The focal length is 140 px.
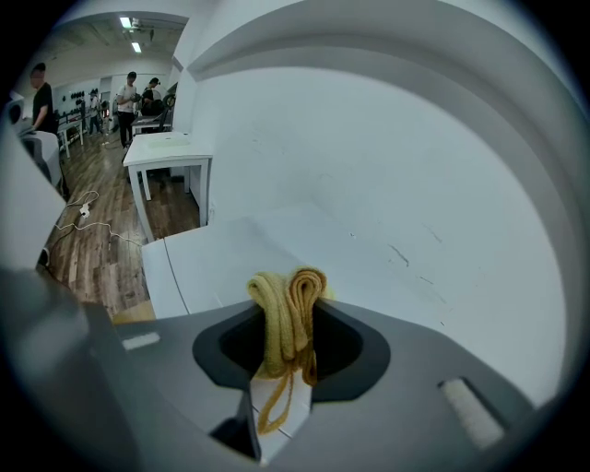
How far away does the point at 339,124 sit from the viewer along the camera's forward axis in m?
0.317

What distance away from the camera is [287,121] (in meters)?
0.415

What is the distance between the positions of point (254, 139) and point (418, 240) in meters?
0.697

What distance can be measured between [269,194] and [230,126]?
522 millimetres

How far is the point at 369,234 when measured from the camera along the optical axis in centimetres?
35.4

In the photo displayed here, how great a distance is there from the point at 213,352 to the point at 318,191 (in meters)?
0.432

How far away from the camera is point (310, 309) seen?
87 mm

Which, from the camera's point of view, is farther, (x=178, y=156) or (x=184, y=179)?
(x=184, y=179)

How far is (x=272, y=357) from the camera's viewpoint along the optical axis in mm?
78

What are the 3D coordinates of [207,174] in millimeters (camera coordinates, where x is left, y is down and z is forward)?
(677, -457, 951)

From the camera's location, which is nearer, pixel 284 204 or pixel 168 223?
pixel 284 204

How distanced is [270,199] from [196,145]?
0.958m

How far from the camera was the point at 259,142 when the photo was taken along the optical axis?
526 millimetres

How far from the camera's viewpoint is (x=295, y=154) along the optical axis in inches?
17.11

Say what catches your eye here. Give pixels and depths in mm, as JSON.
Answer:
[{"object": "cloth", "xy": [286, 308], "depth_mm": 82}]

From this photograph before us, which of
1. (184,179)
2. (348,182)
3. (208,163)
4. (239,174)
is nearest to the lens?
(348,182)

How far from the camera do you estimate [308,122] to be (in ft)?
1.211

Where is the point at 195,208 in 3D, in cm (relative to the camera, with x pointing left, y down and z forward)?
(116.0, -28.1, 144.3)
